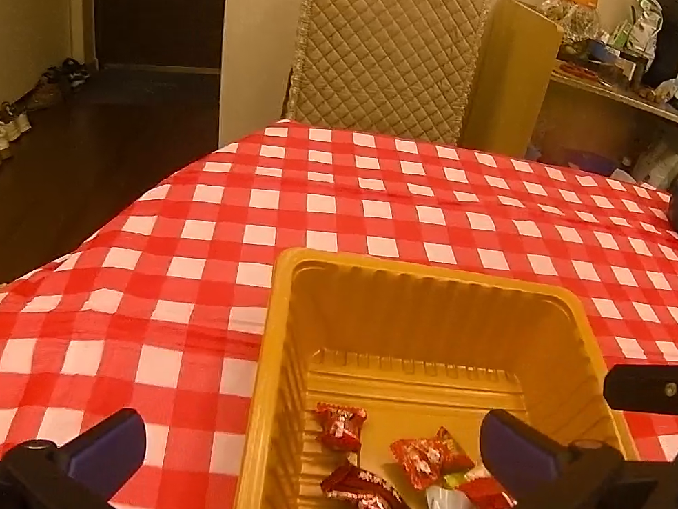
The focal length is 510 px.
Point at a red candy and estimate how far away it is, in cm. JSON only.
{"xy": [340, 423], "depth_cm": 29.6}
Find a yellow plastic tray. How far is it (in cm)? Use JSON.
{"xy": [428, 348], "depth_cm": 35.6}
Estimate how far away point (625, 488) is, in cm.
7.9
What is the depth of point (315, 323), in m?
0.344
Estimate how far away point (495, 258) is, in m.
0.473
